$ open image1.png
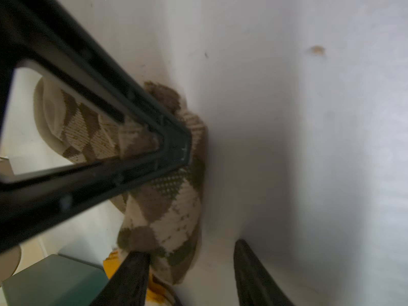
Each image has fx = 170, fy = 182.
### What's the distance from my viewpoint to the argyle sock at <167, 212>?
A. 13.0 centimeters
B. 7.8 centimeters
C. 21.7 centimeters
B.

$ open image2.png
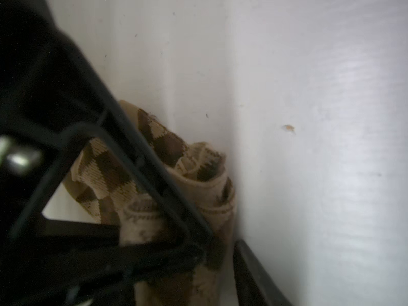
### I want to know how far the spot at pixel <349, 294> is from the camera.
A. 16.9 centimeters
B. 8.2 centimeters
B.

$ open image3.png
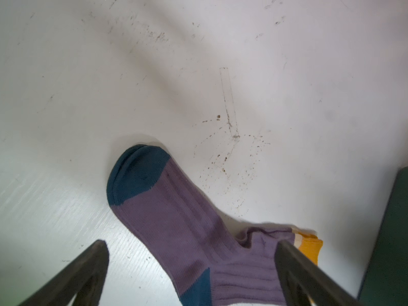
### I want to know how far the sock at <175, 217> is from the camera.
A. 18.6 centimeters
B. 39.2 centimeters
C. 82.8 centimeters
A.

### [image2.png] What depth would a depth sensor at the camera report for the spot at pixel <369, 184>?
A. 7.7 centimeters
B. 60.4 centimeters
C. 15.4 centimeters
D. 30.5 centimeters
A.

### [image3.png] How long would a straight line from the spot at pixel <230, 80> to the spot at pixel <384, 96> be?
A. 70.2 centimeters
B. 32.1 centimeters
B.

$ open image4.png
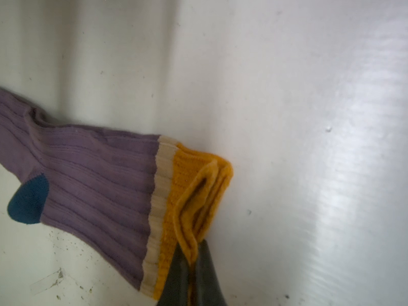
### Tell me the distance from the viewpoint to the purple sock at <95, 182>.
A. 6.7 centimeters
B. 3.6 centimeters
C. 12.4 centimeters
C.

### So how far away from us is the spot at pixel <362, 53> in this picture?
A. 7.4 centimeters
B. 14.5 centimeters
A.

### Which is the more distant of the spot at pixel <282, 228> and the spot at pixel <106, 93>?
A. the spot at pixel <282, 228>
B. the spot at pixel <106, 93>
B.

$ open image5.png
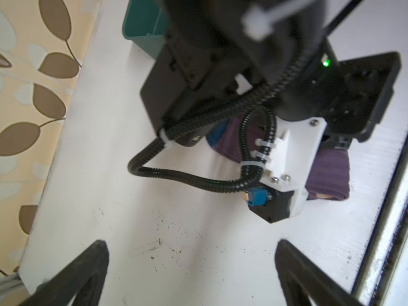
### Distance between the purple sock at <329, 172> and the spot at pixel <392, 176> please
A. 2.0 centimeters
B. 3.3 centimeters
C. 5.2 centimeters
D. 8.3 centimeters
D.

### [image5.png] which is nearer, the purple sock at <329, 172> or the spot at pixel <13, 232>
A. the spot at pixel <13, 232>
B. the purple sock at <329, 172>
B.

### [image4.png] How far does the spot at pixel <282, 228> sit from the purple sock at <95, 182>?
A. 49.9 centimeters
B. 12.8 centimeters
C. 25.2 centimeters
B.

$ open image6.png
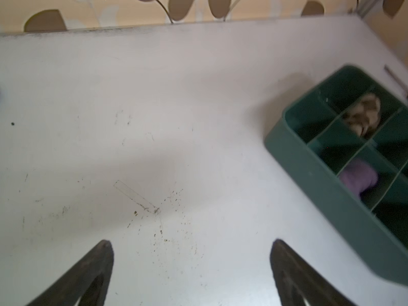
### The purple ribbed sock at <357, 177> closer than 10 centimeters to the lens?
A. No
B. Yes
A.

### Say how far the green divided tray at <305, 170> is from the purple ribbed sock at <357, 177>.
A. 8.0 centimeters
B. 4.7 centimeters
A.

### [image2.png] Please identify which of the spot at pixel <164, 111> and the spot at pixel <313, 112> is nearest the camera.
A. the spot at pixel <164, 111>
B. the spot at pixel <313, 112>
B.

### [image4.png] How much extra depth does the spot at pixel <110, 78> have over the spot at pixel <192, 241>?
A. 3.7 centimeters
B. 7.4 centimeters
A.

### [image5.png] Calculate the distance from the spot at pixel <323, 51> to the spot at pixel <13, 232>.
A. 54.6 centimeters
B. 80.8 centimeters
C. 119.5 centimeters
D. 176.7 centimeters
B.

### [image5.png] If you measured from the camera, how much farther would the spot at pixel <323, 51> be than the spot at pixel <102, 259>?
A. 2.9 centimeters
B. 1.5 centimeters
A.

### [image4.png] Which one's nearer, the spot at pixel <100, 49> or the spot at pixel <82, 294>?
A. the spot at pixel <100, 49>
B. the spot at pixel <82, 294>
A.

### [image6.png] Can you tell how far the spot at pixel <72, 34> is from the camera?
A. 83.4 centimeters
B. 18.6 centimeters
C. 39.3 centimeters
C.

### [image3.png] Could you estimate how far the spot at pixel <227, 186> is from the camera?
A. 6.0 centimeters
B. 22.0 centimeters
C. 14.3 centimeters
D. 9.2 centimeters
B.

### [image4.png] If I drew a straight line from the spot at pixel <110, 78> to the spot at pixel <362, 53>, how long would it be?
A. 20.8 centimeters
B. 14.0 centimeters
B.

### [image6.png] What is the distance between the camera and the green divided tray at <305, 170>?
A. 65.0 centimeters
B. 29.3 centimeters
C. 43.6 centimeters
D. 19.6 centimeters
B.

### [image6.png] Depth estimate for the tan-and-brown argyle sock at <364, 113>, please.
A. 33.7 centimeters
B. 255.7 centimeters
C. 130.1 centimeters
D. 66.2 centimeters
A.

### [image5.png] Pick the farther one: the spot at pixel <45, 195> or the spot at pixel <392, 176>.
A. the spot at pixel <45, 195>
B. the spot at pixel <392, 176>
A.

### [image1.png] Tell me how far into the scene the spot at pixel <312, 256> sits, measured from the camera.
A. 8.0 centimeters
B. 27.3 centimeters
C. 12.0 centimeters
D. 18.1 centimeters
A.

